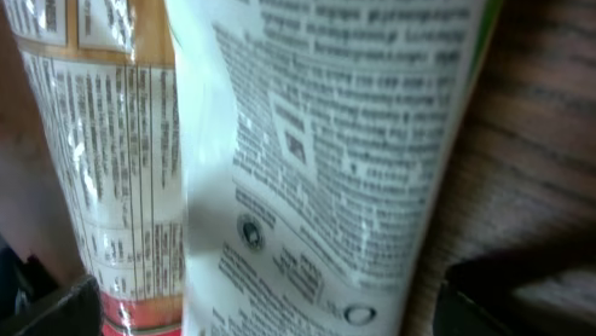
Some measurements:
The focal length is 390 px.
What's the distance from my viewpoint to point [304, 330]?
[A] 10 mm [B] 85 mm [C] 41 mm [D] 20 mm
B
How far away does point [51, 92] sit from the point where this was shot?
[A] 87 mm [B] 170 mm [C] 44 mm
A
Distance of point [19, 27] from the lens?
[A] 81 mm [B] 145 mm
A
I want to know how far point [304, 330] is from point [428, 301].
[A] 38 mm [B] 19 mm
A
What's the distance from my viewpoint to point [508, 1]?
[A] 42 mm [B] 69 mm
B
Depth to point [428, 301], please.
[A] 105 mm [B] 190 mm [C] 58 mm
A
Tell me the distance from the viewpoint to point [318, 265].
[A] 148 mm [B] 75 mm
B
